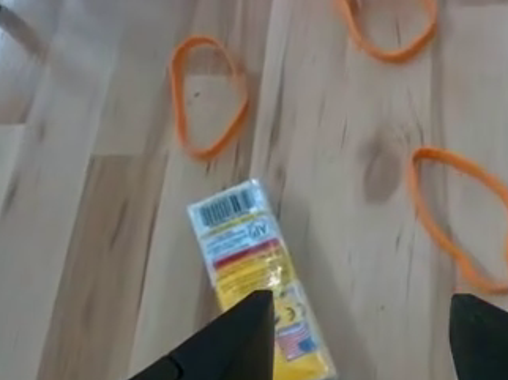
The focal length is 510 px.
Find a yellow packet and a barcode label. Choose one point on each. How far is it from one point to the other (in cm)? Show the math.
Yellow packet: at (250, 264), depth ≈ 22.2 cm
Barcode label: at (235, 204), depth ≈ 23.2 cm
Difference across the image ≈ 2.8 cm
Depth difference = 23.2 − 22.2 = 1.0 cm
Straight-line distance = √(difference across the image² + depth difference²) = √(2.8² + 1.0²) = 3.0 cm
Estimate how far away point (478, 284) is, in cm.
21.9
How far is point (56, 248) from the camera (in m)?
0.25
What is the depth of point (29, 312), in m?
0.24
